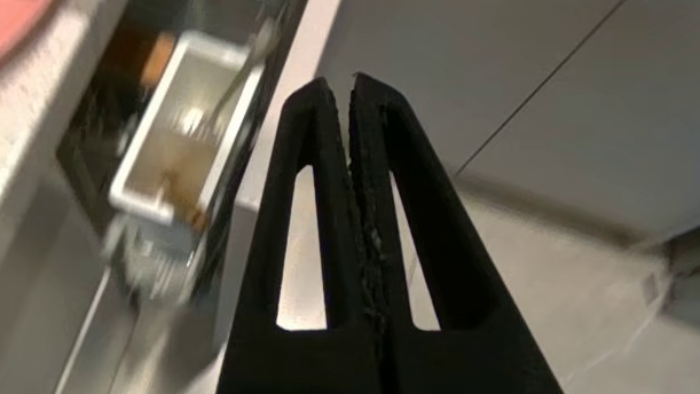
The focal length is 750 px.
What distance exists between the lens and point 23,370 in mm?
518

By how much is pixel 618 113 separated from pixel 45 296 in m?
0.68

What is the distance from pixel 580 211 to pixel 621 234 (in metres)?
0.10

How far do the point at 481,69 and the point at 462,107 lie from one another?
0.329 feet

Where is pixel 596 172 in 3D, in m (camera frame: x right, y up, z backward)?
(0.330, 0.036, -1.050)

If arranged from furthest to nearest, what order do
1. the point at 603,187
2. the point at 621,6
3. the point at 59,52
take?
the point at 603,187 > the point at 621,6 > the point at 59,52

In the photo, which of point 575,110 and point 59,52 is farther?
point 575,110

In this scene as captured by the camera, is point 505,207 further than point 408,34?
Yes

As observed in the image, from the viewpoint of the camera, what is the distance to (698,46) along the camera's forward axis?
0.76 meters

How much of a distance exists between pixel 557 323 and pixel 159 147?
79.1cm

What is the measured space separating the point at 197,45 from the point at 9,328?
31.2 cm

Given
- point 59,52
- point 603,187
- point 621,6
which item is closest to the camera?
point 59,52

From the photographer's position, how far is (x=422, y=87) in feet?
3.10

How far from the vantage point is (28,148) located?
330mm

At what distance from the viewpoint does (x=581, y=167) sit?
41.50 inches

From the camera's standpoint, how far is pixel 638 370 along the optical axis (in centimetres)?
123.3

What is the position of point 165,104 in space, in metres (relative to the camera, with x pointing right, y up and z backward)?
(-0.165, 0.081, -0.644)

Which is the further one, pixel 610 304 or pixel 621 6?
pixel 610 304

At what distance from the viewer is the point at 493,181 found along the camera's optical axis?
1.16 m

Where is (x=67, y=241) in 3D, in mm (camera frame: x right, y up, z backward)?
(-213, -33, -544)

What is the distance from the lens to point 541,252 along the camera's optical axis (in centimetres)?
124.7

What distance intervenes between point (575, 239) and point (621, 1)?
0.61 m

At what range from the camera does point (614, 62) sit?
814mm
